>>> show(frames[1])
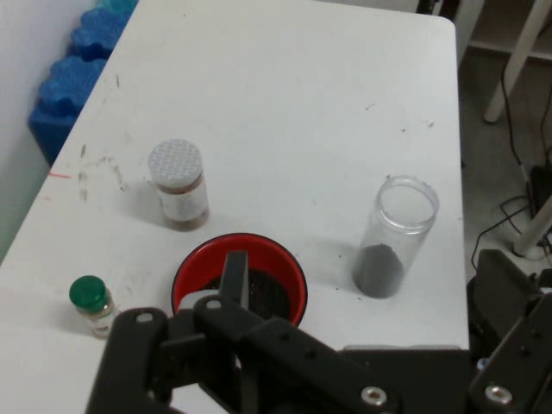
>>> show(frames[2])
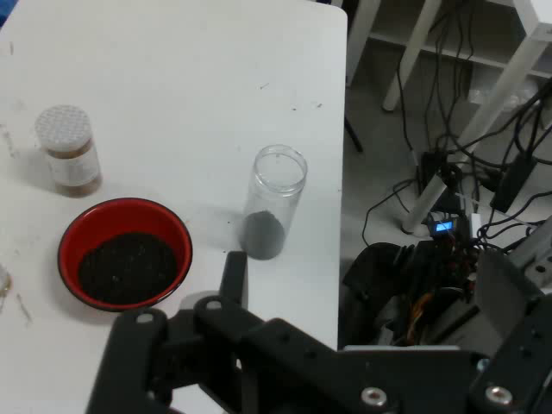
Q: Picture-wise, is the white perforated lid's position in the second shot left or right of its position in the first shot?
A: left
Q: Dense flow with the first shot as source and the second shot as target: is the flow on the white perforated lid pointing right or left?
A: left
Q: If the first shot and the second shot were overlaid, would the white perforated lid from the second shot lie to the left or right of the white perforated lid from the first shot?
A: left
